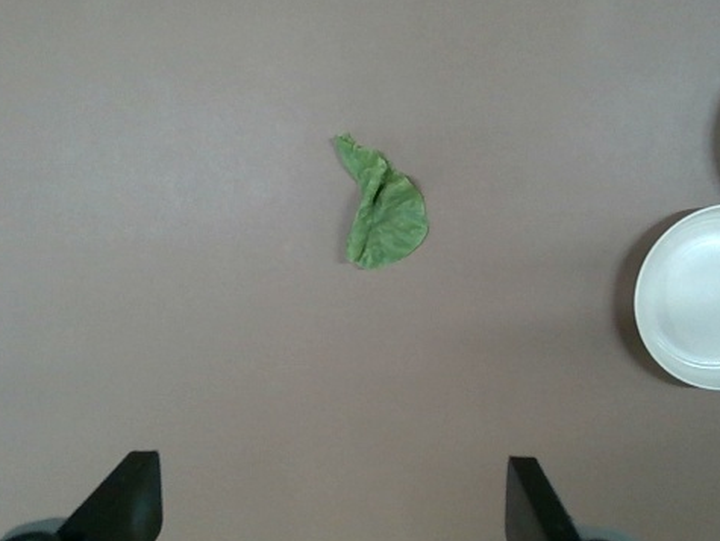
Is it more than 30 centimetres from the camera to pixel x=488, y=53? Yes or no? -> yes
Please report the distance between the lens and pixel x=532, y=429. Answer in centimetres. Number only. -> 65.4
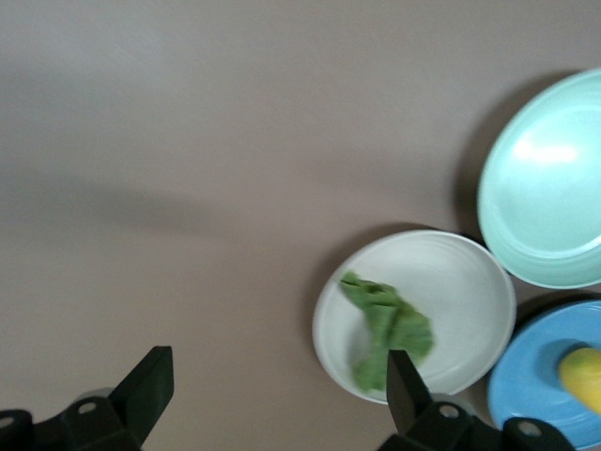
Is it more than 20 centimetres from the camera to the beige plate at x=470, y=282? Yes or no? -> yes
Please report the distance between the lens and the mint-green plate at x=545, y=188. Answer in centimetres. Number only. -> 33.8
